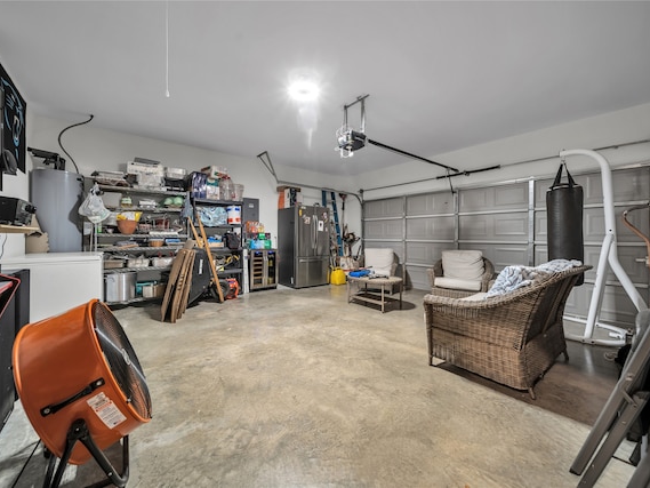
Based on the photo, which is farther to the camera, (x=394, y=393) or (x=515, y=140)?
(x=515, y=140)

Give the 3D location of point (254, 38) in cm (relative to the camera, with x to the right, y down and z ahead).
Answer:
(-59, -171, 222)

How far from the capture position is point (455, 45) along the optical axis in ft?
7.60

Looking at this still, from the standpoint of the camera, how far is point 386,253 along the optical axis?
5.21 metres

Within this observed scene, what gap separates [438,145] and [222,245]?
14.4 feet

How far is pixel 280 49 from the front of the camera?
7.71 feet

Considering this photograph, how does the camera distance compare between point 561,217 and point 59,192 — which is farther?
point 59,192

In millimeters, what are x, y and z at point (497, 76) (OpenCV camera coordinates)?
(1775, -1732, 2779)

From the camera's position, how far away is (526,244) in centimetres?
434

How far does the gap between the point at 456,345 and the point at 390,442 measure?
100 cm

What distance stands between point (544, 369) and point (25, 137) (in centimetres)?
581

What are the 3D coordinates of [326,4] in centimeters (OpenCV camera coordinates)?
(1, -171, 190)

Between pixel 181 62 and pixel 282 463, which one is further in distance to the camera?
pixel 181 62

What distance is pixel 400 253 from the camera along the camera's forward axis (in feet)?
20.2

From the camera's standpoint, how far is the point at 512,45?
232cm

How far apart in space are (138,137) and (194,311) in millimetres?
3017

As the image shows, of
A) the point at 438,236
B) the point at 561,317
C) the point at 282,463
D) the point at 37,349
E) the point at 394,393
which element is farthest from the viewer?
the point at 438,236

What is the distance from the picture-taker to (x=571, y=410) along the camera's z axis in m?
1.70

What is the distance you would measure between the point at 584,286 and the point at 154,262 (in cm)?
634

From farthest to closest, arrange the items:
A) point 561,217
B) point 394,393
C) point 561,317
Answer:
point 561,217 → point 561,317 → point 394,393

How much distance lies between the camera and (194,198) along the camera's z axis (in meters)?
4.56

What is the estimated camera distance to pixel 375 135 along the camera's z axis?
4.37 meters

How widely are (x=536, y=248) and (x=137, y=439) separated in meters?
5.26
